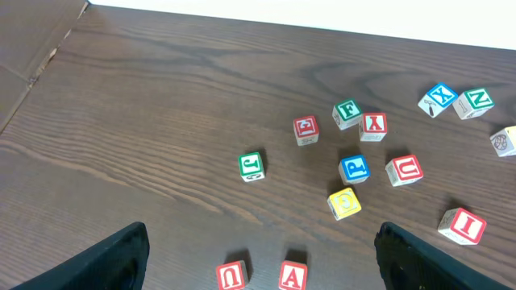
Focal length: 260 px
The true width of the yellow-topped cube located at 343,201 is 3.3 centimeters.
